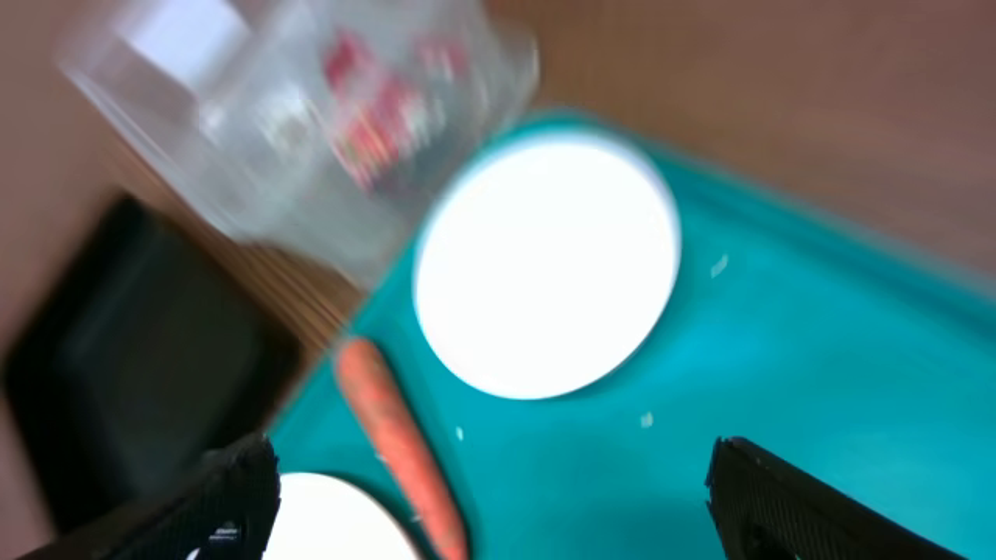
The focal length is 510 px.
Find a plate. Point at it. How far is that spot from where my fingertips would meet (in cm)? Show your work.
Where the fingertips would meet: at (492, 463), depth ≈ 9.5 cm
Plate: at (548, 257), depth ≈ 26.5 cm
Ahead = object depth − fingertip depth = 26.5 − 9.5 = 17.0 cm
Right of the fingertips ≈ 2.9 cm
Down from the fingertips ≈ -4.6 cm
Total distance = √(ahead² + right² + down²) = √(17.0² + 2.9² + (-4.6)²) = 17.8 cm
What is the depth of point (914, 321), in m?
0.194
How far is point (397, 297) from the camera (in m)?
0.300
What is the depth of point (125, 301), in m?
0.425
